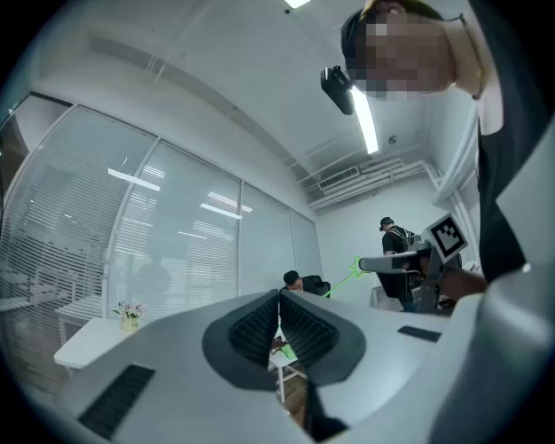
Pixel 289,216 is how far from the camera?
[1] 7.8 ft
[2] 14.4 ft
1
Could you work out the distance between pixel 221,291 and pixel 291,185?
[1] 3.6 ft
[2] 7.8 ft
[3] 35.9 ft
[4] 16.7 ft
2
What distance separates pixel 289,216 from pixel 293,160?
[1] 4.5 ft
[2] 1.6 ft
[3] 1.0 ft
[4] 2.7 ft
1
Pixel 221,291 or pixel 291,185, which one's closer?
[1] pixel 291,185
[2] pixel 221,291
2
Find the distance between pixel 180,276 and the camera.
[1] 5.5 ft
[2] 2.8 ft
[3] 1.4 ft
[4] 10.6 ft
2
